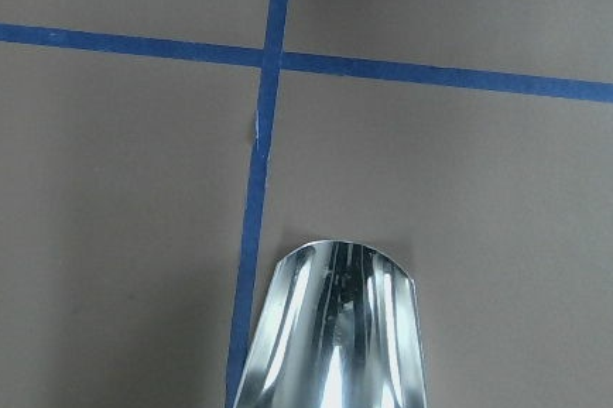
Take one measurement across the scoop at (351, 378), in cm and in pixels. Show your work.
Actual size ≈ 9.2 cm
Endpoints: (242, 378), (424, 378)
Apparent size = 424 − 242 = 182 px
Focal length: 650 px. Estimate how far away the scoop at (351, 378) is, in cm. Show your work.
Distance = focal length × actual size / apparent size = 650 × 9.2 / 182 = 32.9 cm
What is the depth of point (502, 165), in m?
0.348
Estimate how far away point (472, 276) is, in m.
0.349
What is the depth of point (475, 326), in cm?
34.9
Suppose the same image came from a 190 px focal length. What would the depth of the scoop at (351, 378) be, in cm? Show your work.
Distance = focal length × actual size / apparent size = 190 × 9.2 / 182 = 9.6 cm
